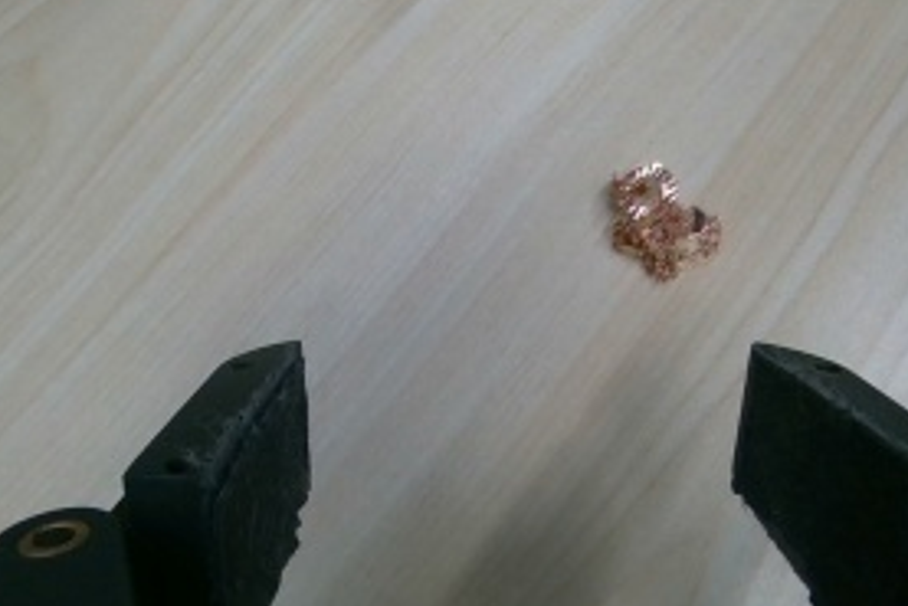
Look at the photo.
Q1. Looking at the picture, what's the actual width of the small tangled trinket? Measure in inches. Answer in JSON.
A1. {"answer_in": 0.6}

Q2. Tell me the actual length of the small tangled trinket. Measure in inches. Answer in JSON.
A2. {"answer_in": 1.0}

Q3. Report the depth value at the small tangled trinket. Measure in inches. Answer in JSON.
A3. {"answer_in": 5.8}

